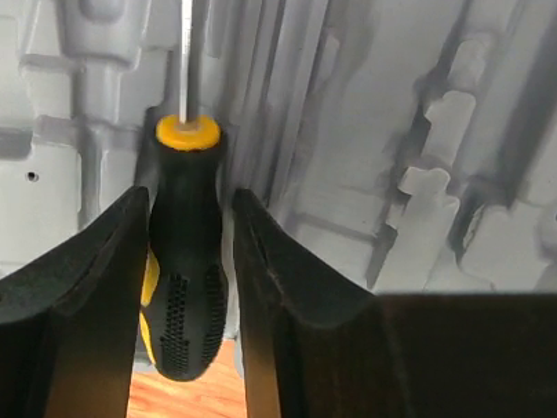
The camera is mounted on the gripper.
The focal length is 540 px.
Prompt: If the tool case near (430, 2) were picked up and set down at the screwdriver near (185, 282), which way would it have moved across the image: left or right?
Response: left

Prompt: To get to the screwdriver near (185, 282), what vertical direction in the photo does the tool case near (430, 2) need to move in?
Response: down

